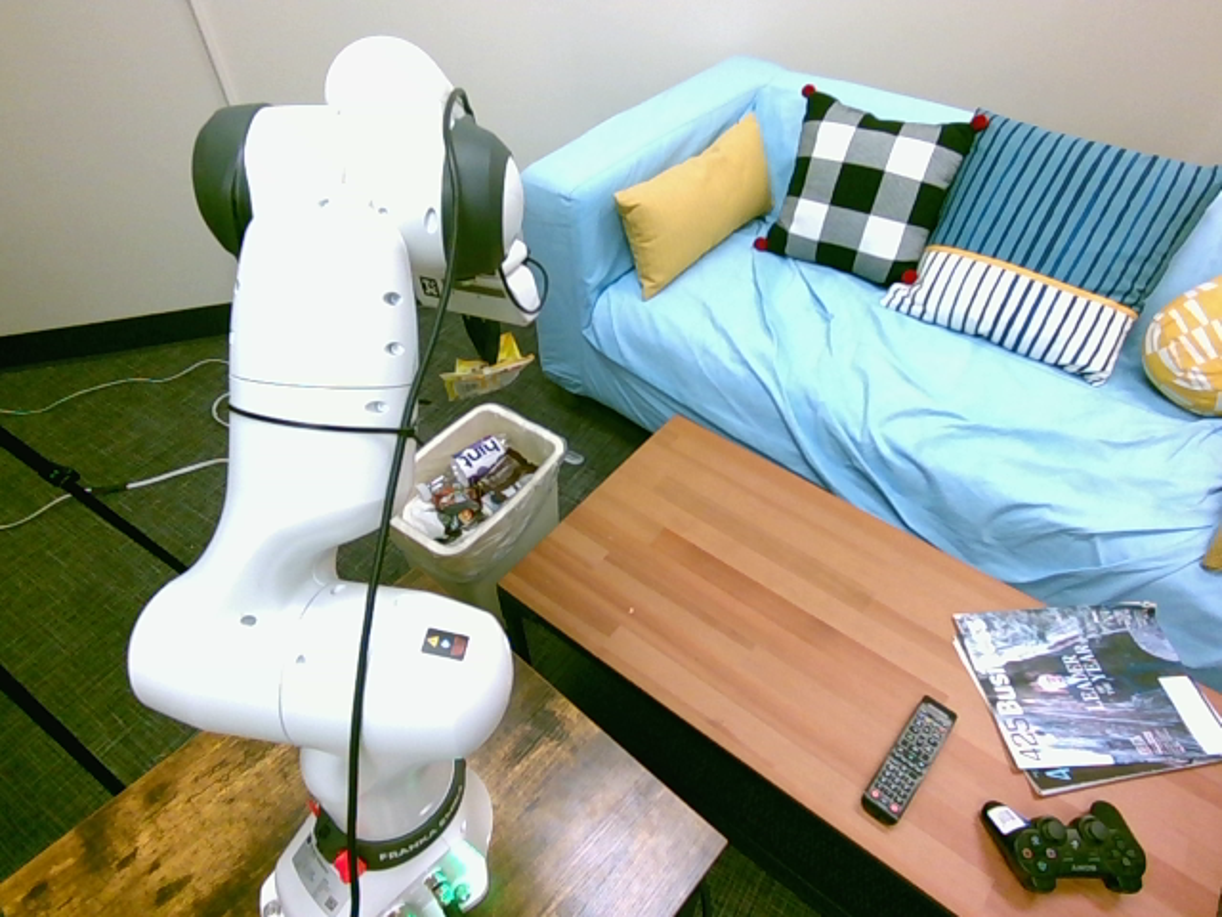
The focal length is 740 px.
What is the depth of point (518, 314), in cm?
101.3
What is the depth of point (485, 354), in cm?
112.0
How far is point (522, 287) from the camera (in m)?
0.994
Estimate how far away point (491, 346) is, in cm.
110.1
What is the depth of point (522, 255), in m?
0.990
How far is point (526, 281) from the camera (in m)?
0.999
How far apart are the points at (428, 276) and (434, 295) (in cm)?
2.9
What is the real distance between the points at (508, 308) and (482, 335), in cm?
9.9
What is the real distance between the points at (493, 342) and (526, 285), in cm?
13.1
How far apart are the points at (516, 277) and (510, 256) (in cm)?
2.8
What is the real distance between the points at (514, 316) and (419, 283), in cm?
17.0
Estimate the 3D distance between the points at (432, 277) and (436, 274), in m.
0.016
